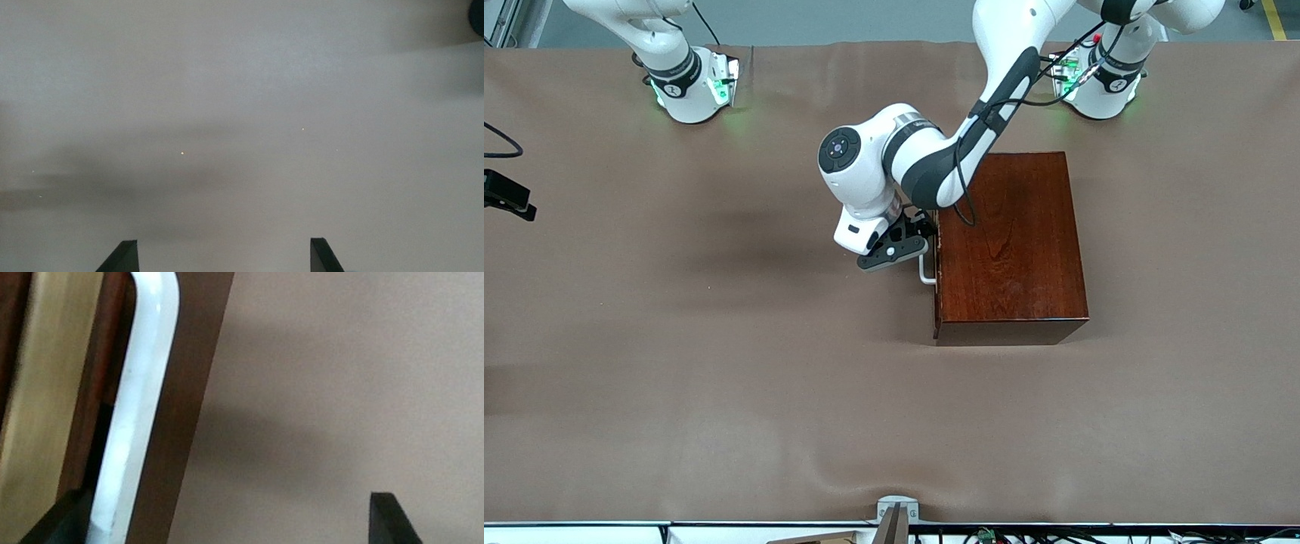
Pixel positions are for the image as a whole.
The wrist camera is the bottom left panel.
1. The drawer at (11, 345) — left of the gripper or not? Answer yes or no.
yes
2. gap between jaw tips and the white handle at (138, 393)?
0.065 m
